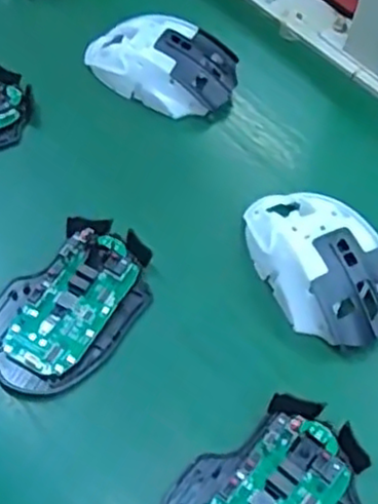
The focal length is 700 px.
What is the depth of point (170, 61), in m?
0.504
